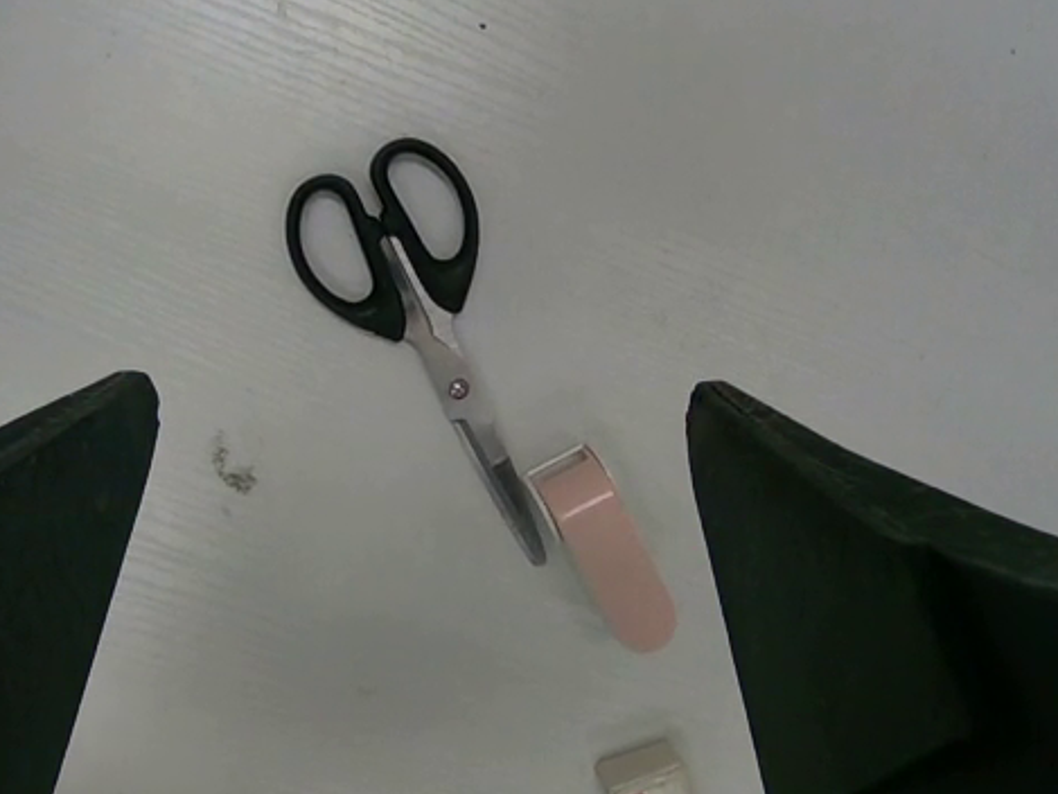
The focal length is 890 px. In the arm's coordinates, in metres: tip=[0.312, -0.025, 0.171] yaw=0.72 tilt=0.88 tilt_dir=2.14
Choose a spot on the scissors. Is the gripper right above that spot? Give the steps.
Scissors: pixel (416, 301)
Going straight down, the gripper lands at: (357, 337)
Gap right in the picture ≈ 0.020 m
Gap up in the picture ≈ 0.013 m
Picture right, in the arm's axes = (cos(yaw), sin(yaw)) = (cos(0.72), sin(0.72)) = (0.752, 0.659)
Picture up, in the arm's axes = (-sin(yaw), cos(yaw)) = (-0.659, 0.752)
Move = gap right × picture right + gap up × picture up = 0.020 × (0.752, 0.659) + 0.013 × (-0.659, 0.752) = (0.006, 0.023) m
Goal = tip + move = (0.312, -0.025) + (0.006, 0.023) = (0.318, -0.002) m
Distance to move = √(0.006² + 0.023²) = 0.024 m
Lined up (within 0.02 m)? 0.024 ≥ 0.02, so no
